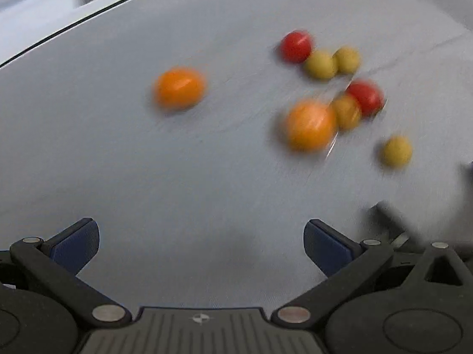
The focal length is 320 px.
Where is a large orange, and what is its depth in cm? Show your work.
Location: (310, 121)
Edge pixels: (310, 99), (310, 151)
Size in pixels = 151 - 99 = 52 px
Physical size ≈ 3.8 cm
Depth = focal length · physical size / size in pixels = 320 · 3.8 / 52 = 23.4 cm
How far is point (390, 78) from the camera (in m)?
0.256
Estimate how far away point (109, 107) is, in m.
0.276
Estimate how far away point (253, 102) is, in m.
0.261
